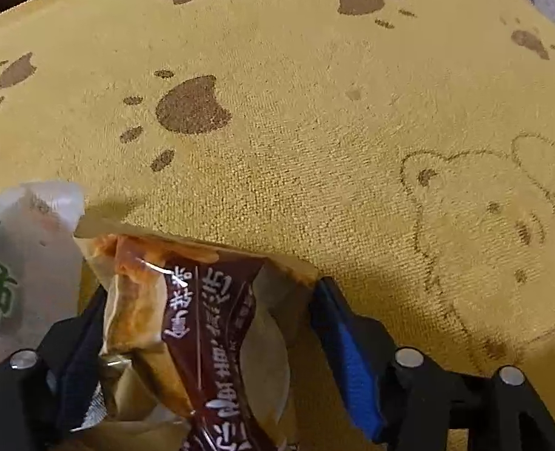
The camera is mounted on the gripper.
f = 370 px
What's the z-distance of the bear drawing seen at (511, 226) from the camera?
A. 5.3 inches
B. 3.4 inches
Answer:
A. 5.3 inches
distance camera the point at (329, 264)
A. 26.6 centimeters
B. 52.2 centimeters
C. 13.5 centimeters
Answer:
C. 13.5 centimeters
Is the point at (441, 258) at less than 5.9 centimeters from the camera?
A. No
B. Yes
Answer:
A. No
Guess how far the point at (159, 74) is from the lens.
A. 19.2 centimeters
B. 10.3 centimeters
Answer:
A. 19.2 centimeters
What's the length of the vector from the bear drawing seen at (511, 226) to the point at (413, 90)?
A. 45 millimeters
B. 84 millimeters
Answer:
B. 84 millimeters
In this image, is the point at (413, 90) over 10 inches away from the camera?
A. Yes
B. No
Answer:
B. No
